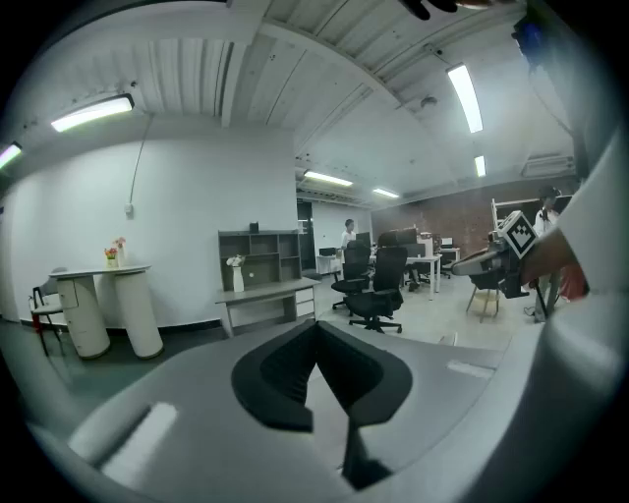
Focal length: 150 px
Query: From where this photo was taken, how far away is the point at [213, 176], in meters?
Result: Depth: 1.404 meters.
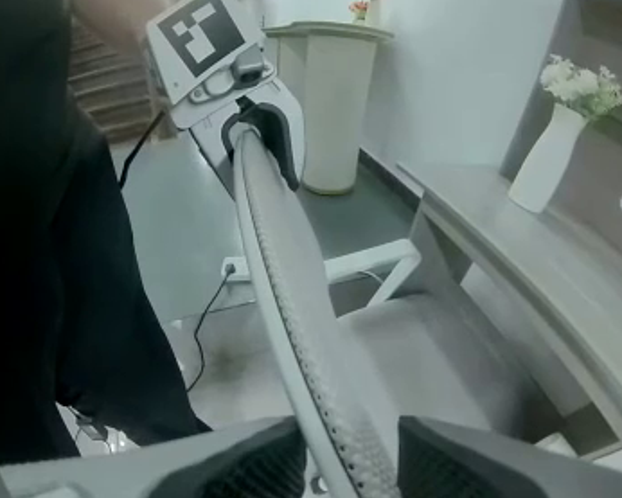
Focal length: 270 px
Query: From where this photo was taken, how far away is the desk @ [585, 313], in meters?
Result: Depth: 0.279 meters.
